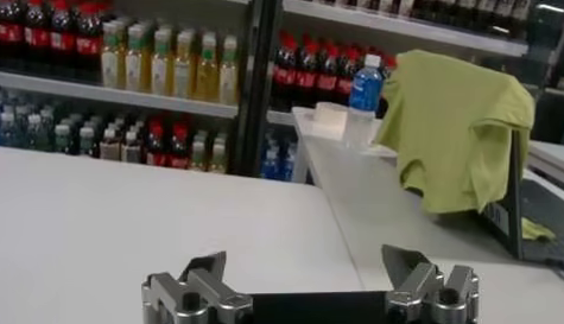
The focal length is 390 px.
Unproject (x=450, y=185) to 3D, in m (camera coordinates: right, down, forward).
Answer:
(0.222, 0.031, 0.502)

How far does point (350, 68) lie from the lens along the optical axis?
1.313 meters

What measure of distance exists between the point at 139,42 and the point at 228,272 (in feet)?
3.368

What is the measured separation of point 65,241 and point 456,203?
1.495ft

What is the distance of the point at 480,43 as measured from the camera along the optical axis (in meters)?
1.304

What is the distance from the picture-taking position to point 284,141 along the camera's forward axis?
1479 mm

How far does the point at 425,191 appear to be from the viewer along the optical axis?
586 mm

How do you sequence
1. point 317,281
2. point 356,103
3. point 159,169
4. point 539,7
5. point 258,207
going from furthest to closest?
point 539,7 > point 356,103 > point 159,169 > point 258,207 > point 317,281

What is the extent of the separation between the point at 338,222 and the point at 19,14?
1.161 meters

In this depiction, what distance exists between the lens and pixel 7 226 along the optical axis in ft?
1.342

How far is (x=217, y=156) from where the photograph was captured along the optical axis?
135.7cm

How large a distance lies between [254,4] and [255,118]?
1.085 feet

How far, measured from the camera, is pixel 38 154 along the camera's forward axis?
1.884 feet

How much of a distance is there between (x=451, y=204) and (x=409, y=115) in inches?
10.50

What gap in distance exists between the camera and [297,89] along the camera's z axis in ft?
4.316

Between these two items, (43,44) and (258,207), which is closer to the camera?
(258,207)

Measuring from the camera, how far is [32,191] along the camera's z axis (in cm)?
47.9

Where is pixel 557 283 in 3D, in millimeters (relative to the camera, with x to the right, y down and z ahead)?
(352, 155, 476)

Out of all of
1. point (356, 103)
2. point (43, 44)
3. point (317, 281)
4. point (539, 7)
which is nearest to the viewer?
point (317, 281)

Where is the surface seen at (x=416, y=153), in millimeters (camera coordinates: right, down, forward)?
(227, -14, 647)

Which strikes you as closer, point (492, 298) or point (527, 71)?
point (492, 298)

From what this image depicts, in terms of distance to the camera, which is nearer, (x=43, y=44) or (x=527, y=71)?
(x=43, y=44)

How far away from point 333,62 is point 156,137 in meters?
0.639
